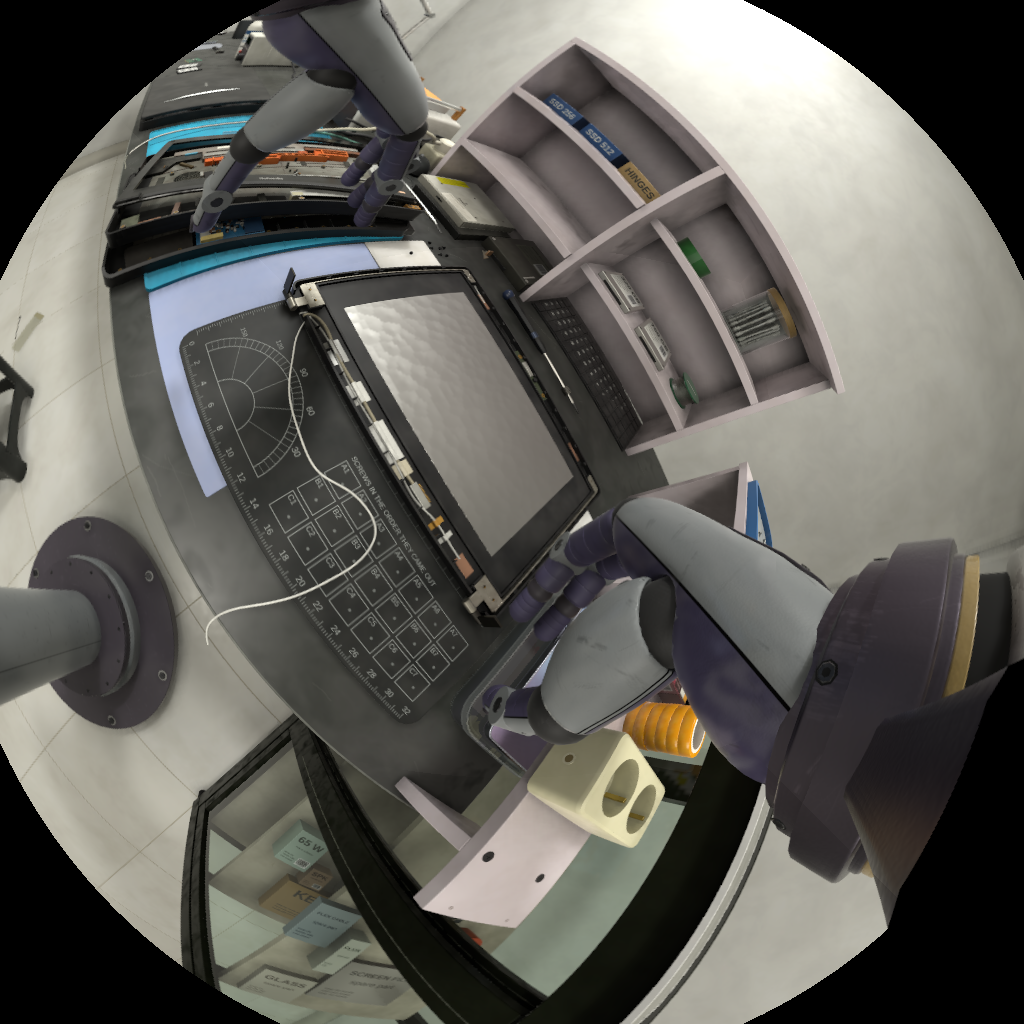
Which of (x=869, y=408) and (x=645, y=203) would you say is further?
(x=869, y=408)

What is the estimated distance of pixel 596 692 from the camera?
7.8 centimetres

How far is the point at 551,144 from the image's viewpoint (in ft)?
1.069

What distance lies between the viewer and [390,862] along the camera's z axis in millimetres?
218

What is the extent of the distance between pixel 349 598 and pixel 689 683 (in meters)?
0.212

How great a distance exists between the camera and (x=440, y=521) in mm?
264

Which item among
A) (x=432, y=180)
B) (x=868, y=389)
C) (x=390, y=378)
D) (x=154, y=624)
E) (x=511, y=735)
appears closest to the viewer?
(x=511, y=735)

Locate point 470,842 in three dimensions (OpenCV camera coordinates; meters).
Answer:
(-0.023, 0.185, 0.124)

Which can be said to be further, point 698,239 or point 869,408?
point 869,408

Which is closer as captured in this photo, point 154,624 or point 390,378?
point 390,378

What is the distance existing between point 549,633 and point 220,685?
93.8cm

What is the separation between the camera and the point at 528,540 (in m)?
0.324

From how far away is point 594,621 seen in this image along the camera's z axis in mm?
82

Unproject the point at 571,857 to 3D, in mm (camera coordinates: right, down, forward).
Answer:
(43, 252, 151)

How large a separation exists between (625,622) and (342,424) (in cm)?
23.5

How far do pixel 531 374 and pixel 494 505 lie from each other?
7.05 inches

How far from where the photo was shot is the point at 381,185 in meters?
0.130

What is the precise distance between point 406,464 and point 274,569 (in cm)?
12.7

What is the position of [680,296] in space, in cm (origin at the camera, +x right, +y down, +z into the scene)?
(26.4, -33.7, 40.9)

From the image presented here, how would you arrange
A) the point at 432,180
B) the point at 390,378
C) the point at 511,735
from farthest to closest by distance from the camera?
1. the point at 432,180
2. the point at 390,378
3. the point at 511,735

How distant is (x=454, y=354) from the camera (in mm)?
310

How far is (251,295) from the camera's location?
0.594 feet

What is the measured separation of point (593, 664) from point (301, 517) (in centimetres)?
20.2
